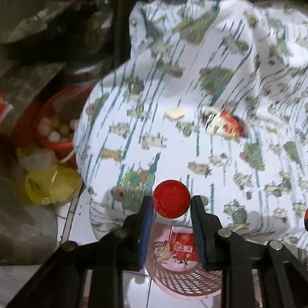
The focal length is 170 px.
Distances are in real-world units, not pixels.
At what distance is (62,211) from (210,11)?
0.637 meters

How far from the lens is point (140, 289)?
0.426 m

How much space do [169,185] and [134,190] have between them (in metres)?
0.135

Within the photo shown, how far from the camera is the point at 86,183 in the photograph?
26.7 centimetres

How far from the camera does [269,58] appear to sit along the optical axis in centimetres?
25.1

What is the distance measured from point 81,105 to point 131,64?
262mm

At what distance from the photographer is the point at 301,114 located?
0.385 metres

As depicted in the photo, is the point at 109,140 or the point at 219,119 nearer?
the point at 109,140

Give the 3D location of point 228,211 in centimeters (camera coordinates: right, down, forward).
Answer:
(12.2, 9.7, 25.7)

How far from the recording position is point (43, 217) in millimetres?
421

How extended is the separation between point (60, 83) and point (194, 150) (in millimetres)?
486

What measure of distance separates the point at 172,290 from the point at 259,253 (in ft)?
1.064

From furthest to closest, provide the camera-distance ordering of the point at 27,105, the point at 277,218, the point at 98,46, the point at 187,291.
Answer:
the point at 98,46
the point at 27,105
the point at 187,291
the point at 277,218

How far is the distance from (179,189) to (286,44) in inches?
16.56

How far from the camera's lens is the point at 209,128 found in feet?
1.152

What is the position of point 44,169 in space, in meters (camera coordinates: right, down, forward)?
(-0.290, 0.040, 0.389)

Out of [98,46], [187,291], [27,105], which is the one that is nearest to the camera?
[187,291]

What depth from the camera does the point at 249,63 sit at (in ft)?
0.857

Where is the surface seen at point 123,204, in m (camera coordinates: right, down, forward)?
(-0.047, 0.075, 0.250)

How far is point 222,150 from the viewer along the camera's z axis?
0.327 m

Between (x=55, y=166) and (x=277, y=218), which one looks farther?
(x=55, y=166)

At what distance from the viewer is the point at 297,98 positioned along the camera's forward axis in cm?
35.8

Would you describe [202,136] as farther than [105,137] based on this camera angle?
Yes
